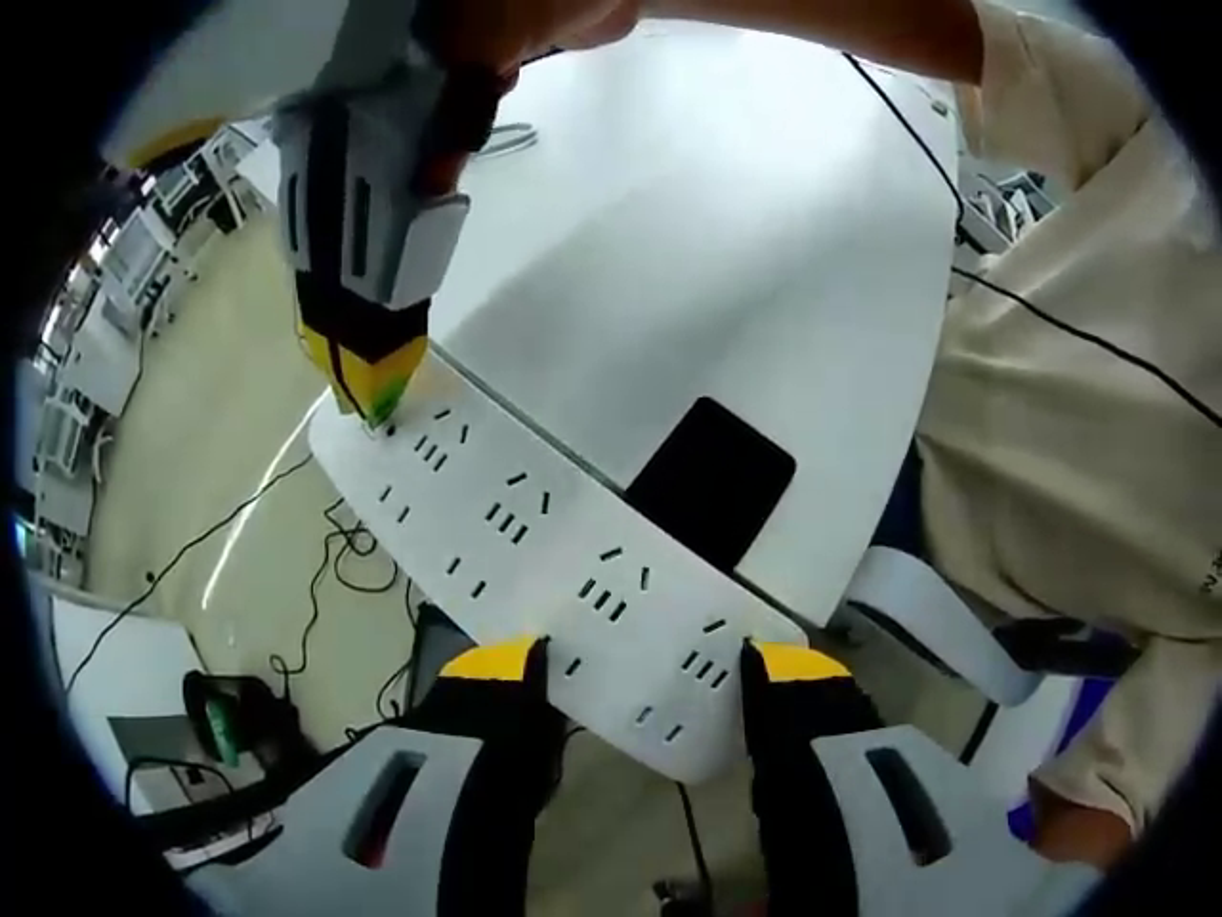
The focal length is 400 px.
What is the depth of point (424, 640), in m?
0.728
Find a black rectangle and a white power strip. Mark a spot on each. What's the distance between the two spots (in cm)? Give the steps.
Black rectangle: pixel (711, 478), depth ≈ 15.4 cm
White power strip: pixel (554, 554), depth ≈ 13.0 cm
Offset in the image plane ≈ 6.1 cm
Depth offset = 15.4 - 13.0 = 2.4 cm
Distance = √(offset in the image plane² + depth offset²) = √(6.1² + 2.4²) = 6.6 cm
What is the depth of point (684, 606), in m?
0.126
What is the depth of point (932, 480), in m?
0.290
